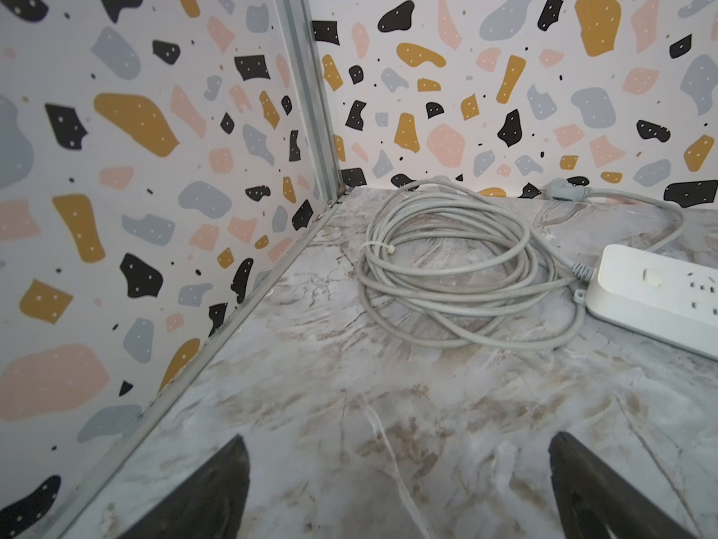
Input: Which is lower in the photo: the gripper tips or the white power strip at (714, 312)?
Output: the gripper tips
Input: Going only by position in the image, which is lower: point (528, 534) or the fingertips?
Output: point (528, 534)
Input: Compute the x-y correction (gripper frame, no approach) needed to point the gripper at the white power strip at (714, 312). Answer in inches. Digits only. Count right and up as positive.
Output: [+9.5, -1.5]
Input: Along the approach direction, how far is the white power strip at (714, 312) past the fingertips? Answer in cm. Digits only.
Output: 13.3
